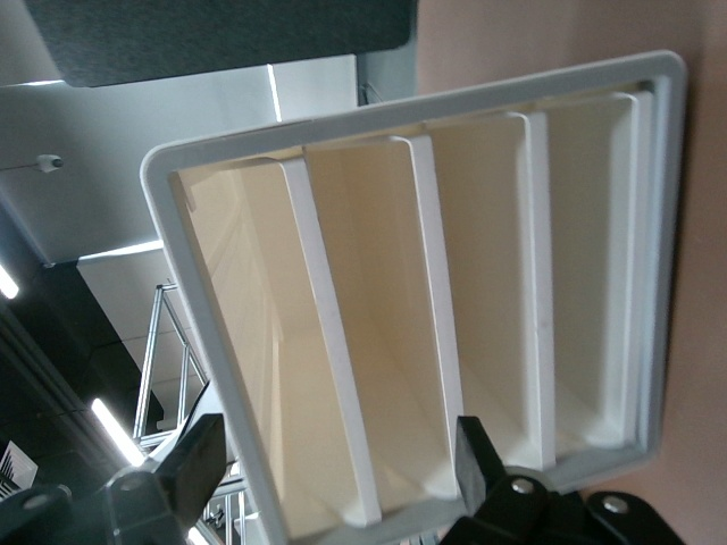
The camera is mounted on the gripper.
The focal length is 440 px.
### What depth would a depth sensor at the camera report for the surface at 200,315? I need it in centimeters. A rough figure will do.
23 cm.

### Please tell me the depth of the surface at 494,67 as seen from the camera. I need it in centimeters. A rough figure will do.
45 cm.

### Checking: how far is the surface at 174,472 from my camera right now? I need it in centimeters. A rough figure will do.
12 cm.

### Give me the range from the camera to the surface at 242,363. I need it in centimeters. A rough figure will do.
25 cm.

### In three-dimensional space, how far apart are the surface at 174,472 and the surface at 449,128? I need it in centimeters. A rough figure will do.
21 cm.

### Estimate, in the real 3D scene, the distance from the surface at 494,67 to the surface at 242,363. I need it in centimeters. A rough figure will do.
39 cm.

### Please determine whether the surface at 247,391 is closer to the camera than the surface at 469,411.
Yes.

